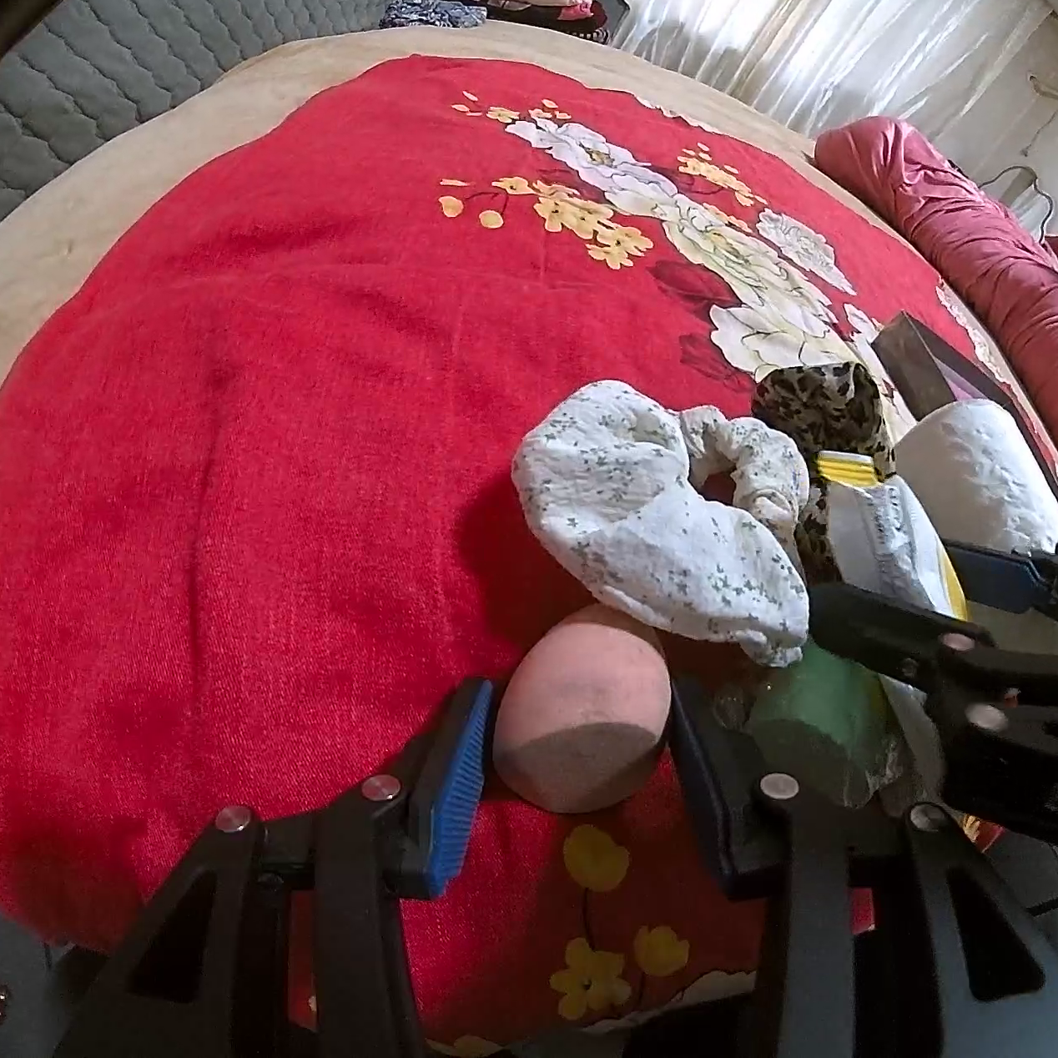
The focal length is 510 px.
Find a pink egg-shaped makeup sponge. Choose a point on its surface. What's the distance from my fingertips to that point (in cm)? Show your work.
Where the fingertips would meet: pixel (584, 689), depth: about 13.1 cm
Pink egg-shaped makeup sponge: pixel (587, 717), depth: about 9.9 cm
Ahead = object depth - fingertip depth = 9.9 - 13.1 = -3.2 cm
Right of the fingertips: about 0.1 cm
Down from the fingertips: about -0.3 cm
Straight-line distance = sqrt(ahead^2 + right^2 + down^2) = sqrt((-3.2)^2 + 0.1^2 + (-0.3)^2) = 3.2 cm
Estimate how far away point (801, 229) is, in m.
0.406
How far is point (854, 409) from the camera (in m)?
0.151
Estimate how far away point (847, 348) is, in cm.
27.9
